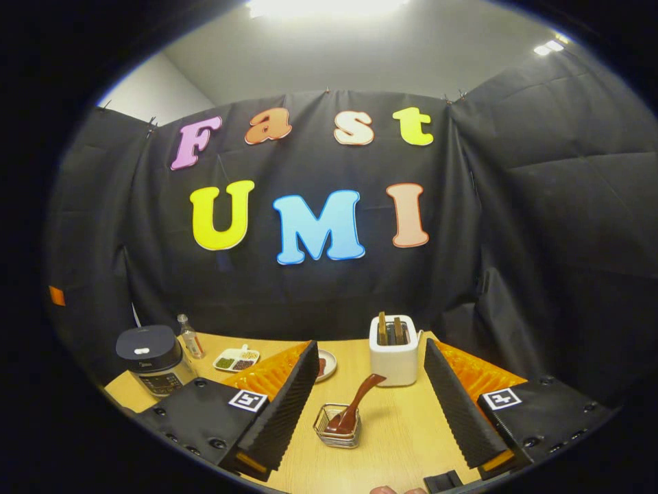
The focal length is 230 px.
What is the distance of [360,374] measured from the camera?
1.713 feet

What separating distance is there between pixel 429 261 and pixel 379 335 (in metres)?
0.511

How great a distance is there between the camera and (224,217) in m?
0.841

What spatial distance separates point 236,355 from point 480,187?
4.241ft

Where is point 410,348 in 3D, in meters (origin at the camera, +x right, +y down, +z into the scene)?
(0.175, 0.262, 0.422)

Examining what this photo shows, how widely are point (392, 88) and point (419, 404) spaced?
1.652 metres

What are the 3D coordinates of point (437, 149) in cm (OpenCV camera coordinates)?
(52.5, -57.2, 91.1)

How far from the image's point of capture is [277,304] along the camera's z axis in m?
0.844

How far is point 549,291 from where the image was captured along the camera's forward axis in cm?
43.0

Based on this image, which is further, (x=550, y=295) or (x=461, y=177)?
(x=461, y=177)

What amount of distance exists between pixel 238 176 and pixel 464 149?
3.621ft

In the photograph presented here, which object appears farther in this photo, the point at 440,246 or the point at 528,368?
the point at 440,246

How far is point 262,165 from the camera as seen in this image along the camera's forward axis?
2.825 feet

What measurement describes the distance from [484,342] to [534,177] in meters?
0.787

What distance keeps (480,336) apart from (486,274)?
0.315 metres

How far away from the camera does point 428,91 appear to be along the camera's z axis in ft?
3.161

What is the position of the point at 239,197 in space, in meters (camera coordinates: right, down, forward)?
(-0.383, -0.233, 0.847)

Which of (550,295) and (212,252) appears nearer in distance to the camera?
(550,295)

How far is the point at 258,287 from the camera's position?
0.845 meters

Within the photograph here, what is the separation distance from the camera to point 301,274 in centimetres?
84.5

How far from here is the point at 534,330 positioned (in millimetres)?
460
